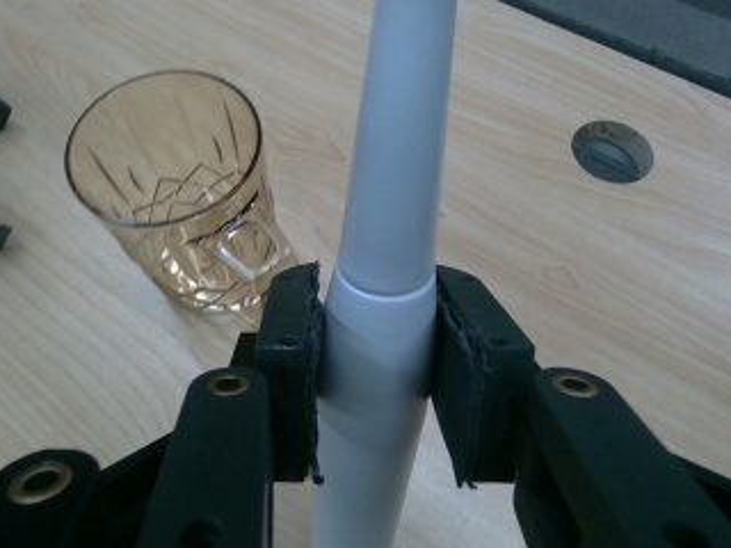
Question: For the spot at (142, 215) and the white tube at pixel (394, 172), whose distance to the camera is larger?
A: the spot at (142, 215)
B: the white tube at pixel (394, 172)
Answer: A: the spot at (142, 215)

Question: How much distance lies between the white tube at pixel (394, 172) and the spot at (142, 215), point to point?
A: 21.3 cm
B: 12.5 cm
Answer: A: 21.3 cm

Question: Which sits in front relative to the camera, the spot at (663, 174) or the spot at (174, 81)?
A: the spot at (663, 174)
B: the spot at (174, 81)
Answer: B: the spot at (174, 81)

